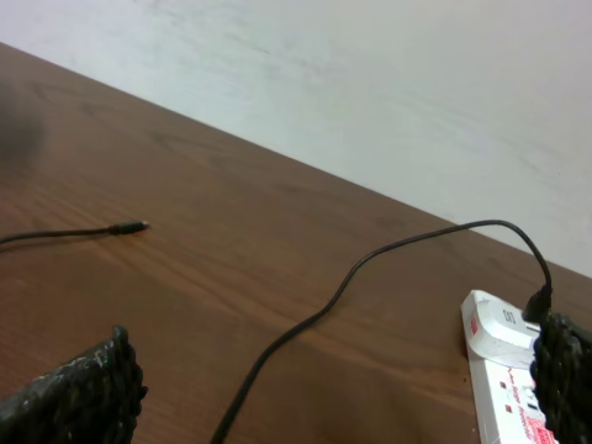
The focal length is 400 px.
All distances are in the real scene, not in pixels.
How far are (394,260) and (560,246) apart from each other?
0.306 metres

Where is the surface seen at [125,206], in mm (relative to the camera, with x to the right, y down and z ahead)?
(-171, -16, 418)

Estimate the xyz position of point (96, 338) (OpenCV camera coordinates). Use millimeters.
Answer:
(-135, 80, 283)

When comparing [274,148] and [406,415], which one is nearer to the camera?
[406,415]

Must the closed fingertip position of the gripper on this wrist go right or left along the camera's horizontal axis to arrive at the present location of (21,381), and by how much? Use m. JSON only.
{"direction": "left", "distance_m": 0.167}

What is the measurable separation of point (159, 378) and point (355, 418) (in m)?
0.136

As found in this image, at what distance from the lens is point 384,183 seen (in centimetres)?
61.2

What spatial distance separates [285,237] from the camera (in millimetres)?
448

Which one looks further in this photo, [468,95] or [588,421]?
[468,95]

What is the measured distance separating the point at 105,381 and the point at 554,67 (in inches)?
23.16

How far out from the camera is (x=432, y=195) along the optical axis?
59.8 cm

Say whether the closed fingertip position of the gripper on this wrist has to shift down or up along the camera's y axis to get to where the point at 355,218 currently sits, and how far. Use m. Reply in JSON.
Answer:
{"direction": "up", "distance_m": 0.038}

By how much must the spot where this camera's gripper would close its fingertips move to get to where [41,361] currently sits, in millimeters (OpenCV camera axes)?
(-164, 52, 165)

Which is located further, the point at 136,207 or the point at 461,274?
the point at 461,274

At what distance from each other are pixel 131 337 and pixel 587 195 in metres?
0.594

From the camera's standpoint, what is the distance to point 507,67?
496 millimetres

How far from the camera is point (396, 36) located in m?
0.516

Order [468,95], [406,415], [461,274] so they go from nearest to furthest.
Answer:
[406,415], [461,274], [468,95]

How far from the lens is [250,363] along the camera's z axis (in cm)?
29.6

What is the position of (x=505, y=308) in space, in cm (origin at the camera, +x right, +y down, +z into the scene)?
(18.4, 7.6, 33.7)

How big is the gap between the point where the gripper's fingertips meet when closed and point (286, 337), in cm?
23.8

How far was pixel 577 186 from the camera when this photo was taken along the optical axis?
20.94 inches

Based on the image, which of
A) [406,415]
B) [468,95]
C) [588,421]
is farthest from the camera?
[468,95]

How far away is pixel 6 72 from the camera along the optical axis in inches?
24.30

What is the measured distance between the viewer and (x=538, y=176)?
0.542m

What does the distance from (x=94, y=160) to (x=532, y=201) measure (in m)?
0.583

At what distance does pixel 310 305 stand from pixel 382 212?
246mm
